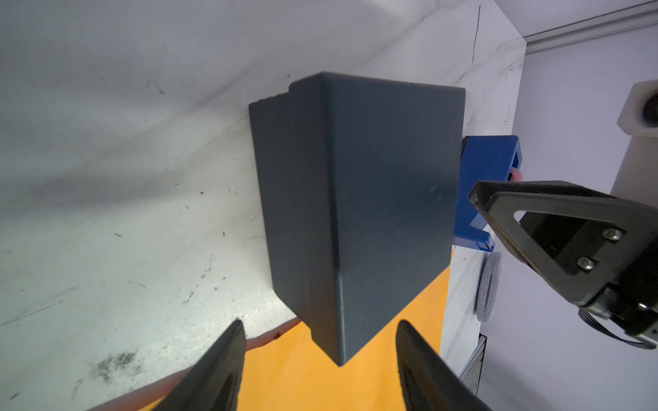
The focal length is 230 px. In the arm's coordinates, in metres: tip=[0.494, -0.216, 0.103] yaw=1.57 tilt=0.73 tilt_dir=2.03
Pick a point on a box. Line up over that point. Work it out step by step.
Box: pixel (373, 199)
Spot straight below the gripper: (244, 266)
Offset right in the picture: about 0.037 m
Offset up in the picture: about 0.049 m
Picture right, in the arm's axes = (cos(yaw), sin(yaw)) = (cos(1.57), sin(1.57)) = (0.001, 1.000)
Picture up, in the arm's axes = (-sin(yaw), cos(yaw)) = (-1.000, 0.001)
Move = offset right * picture right + offset up * picture up = 0.037 * (0.001, 1.000) + 0.049 * (-1.000, 0.001) = (-0.049, 0.037) m
New position = tip + move = (0.494, -0.216) + (-0.049, 0.037) = (0.445, -0.179) m
Distance to move = sqrt((-0.049)^2 + 0.037^2) = 0.061 m
Lined up already (within 0.02 m)? 0.061 >= 0.02, so no
